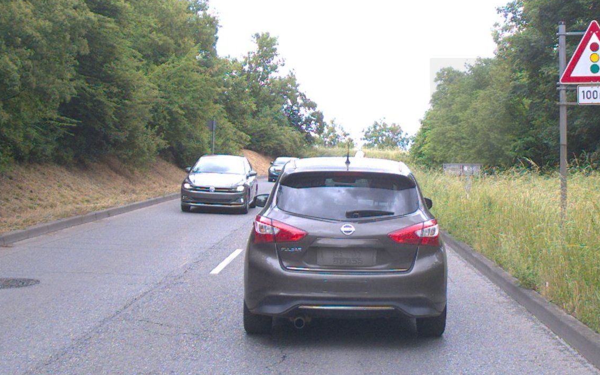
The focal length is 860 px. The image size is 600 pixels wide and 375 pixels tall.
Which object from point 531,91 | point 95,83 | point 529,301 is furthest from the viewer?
point 531,91

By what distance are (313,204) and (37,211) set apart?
13.9m

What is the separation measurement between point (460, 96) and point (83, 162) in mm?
12942

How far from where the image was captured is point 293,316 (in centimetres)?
687

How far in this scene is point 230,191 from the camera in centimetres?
2281

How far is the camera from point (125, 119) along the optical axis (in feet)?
101

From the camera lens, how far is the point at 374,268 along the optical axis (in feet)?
22.6

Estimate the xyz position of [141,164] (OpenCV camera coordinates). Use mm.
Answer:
(-5548, -776, 30877)

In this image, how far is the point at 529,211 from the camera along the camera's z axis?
10955mm

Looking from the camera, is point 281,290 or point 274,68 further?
point 274,68

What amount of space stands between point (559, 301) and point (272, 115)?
219 feet

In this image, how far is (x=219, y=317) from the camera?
8406mm

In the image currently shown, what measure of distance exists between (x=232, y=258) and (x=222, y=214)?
880 cm

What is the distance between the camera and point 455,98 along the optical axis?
21.9m

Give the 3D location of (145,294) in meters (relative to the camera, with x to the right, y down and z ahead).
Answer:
(-1.70, 1.12, 9.71)

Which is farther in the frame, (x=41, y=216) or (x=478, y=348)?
(x=41, y=216)

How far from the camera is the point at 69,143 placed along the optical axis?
26.2 m

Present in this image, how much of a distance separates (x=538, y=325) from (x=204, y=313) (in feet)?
10.6

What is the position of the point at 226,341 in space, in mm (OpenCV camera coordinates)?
(-603, 1219, 7265)

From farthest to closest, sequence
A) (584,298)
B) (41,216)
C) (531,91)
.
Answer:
1. (531,91)
2. (41,216)
3. (584,298)

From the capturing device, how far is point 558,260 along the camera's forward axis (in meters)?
8.79

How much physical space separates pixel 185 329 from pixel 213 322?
412 millimetres

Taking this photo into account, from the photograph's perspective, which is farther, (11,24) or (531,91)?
(531,91)
